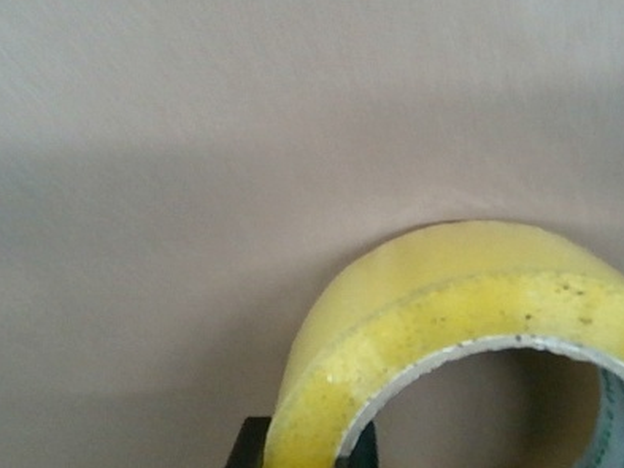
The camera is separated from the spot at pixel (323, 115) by 16.5 centimeters.
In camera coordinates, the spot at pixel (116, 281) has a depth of 17.6 centimeters.
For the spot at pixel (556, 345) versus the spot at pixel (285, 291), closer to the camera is the spot at pixel (556, 345).
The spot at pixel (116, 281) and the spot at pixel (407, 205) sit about 8.4 centimeters from each other.
